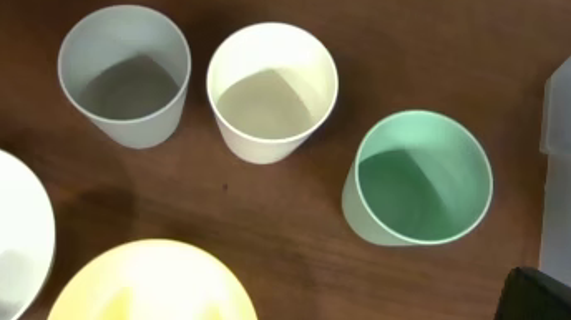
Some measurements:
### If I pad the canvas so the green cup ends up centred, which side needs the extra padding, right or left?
Right.

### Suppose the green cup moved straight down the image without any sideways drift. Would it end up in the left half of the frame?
No.

